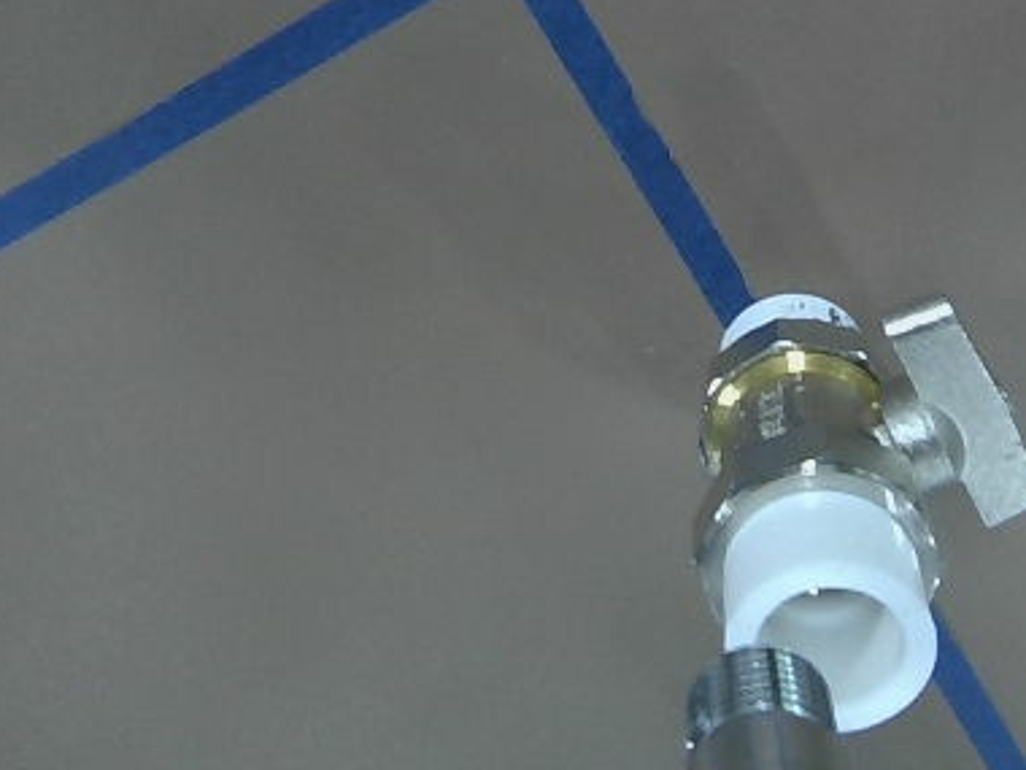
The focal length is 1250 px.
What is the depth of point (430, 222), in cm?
26.8
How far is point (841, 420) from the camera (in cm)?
22.4
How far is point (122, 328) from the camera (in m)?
0.28
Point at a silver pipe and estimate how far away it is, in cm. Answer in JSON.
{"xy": [765, 760], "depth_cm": 15.1}
